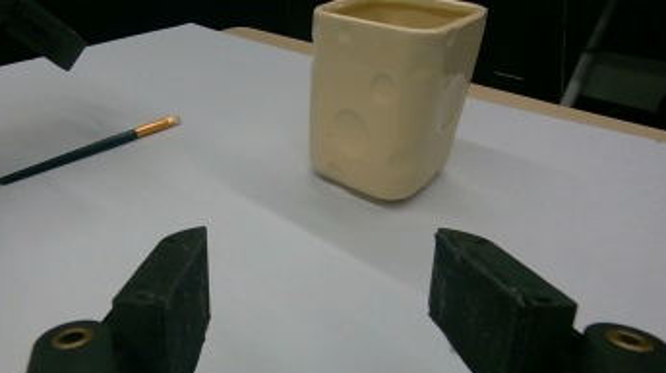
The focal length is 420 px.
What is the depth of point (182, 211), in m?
0.275
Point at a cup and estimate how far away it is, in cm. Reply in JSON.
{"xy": [397, 45], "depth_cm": 21.2}
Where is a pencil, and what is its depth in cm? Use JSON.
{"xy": [159, 124], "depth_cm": 36.4}
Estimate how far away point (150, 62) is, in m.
0.503
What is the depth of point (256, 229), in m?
0.260
